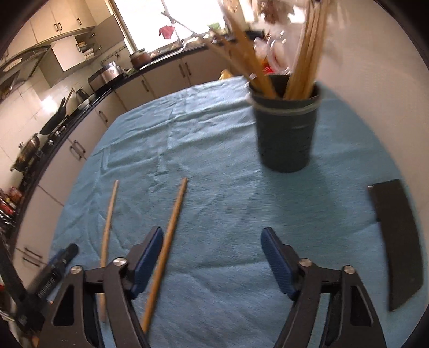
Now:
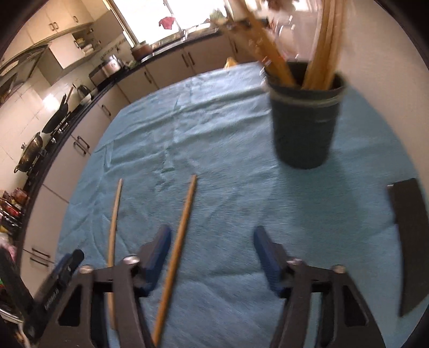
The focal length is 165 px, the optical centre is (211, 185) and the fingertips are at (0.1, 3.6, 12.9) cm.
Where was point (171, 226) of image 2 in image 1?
[162, 223]
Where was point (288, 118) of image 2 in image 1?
[268, 126]
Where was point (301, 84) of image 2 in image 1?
[282, 95]
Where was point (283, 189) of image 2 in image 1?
[265, 190]
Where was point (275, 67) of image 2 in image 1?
[259, 81]
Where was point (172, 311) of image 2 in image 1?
[161, 302]
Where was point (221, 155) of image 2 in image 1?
[210, 160]
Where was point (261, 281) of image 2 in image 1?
[243, 272]
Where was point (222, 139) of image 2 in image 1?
[211, 146]
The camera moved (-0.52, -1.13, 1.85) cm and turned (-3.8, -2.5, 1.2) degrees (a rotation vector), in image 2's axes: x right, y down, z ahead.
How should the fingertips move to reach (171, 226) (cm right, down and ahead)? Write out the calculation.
Same point in image 1: (162, 223)
Lens distortion: small
Corrected for the turn = (162, 223) rotated by (3.8, 2.5, -1.2) degrees = (171, 212)
Parallax in y = 212 - 226 = -14 px
Pixels from centre = 212 - 185 = 27 px
Depth = (focal length × move down - pixels from centre × move ahead) / parallax = (165 × (-1.13) - 27 × 1.85) / (-14) = (-186.45 - 49.95) / (-14) = -236.4 / (-14) = 16.9 cm
Right of the camera ≈ -4.3 cm
Down from the camera ≈ 4.4 cm
From the fingertips = (right, down, depth) - fingertips = (-4.3, 4.4, 16.9) - (0.1, 3.6, 12.9) = (-4.4, 0.8, 4.0) cm
Would closing now pinch that exact spot? no
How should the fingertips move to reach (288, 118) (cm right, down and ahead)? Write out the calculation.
Same point in image 1: (268, 126)
Lens distortion: too large to triangulate
Estimated depth ≈ 12.0 cm
Right of the camera ≈ 6.5 cm
Down from the camera ≈ -5.6 cm
From the fingertips = (right, down, depth) - fingertips = (6.5, -5.6, 12.0) - (0.1, 3.6, 12.9) = (6.4, -9.2, -0.9) cm
Would closing now pinch that exact spot? no
